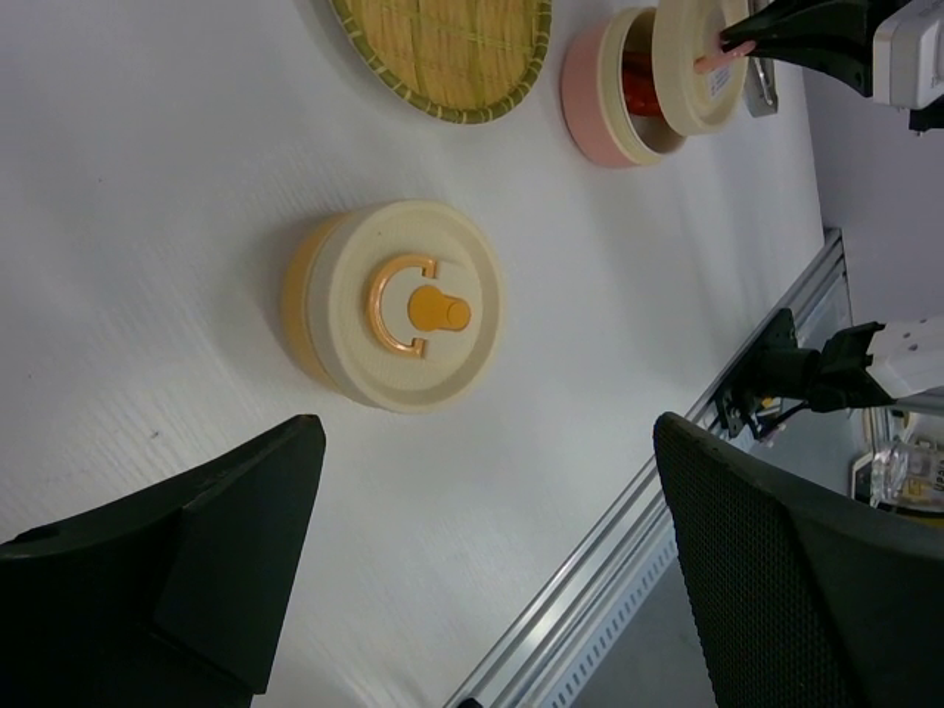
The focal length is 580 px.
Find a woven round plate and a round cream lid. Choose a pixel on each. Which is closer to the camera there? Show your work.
Woven round plate: pixel (463, 59), depth ≈ 37.4 cm
Round cream lid: pixel (404, 294), depth ≈ 30.0 cm
Comparison: 30.0 < 37.4
Answer: round cream lid
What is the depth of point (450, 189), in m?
0.391
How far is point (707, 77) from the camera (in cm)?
41.2
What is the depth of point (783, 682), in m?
0.084
